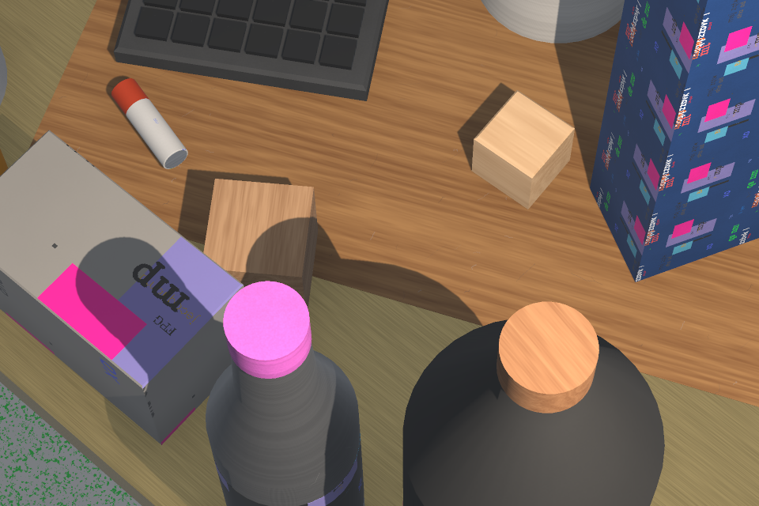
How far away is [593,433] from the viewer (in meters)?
0.60

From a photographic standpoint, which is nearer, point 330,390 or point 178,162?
point 330,390

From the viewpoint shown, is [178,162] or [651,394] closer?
[651,394]

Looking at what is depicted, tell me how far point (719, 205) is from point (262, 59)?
0.796 feet

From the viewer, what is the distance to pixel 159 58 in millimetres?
968

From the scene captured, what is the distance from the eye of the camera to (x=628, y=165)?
0.87 metres

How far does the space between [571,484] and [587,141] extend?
377 mm

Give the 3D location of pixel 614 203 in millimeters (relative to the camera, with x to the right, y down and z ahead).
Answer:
(112, -23, 912)

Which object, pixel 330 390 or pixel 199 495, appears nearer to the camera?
pixel 330 390

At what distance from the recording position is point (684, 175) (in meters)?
0.83

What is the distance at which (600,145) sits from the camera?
0.90 metres

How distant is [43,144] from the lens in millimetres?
879

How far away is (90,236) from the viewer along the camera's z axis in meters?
0.86

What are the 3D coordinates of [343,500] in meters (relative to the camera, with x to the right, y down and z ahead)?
(-0.015, 0.101, 0.784)

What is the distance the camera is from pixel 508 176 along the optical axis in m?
0.93

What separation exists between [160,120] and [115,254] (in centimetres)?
11.9

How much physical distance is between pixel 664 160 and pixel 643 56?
48mm

